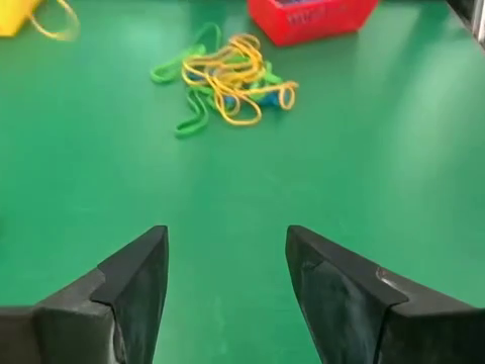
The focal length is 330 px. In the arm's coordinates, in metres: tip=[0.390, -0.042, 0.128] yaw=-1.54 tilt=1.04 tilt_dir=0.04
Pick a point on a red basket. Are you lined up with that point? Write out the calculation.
Red basket: at (296, 20)
Spot straight below the gripper: (215, 343)
Error right in the picture ≈ 0.106 m
Error up in the picture ≈ 0.341 m
Picture right, in the arm's axes = (cos(yaw), sin(yaw)) = (cos(-1.54), sin(-1.54)) = (0.031, -1.000)
Picture up, in the arm's axes = (-sin(yaw), cos(yaw)) = (1.000, 0.031)
Move = error right * picture right + error up * picture up = 0.106 * (0.031, -1.000) + 0.341 * (1.000, 0.031) = (0.344, -0.095) m
New position = tip + move = (0.390, -0.042) + (0.344, -0.095) = (0.734, -0.137) m
Length of the move = sqrt(0.344^2 + (-0.095)^2) = 0.357 m
Lined up (within 0.02 m)? 0.357 >= 0.02, so no
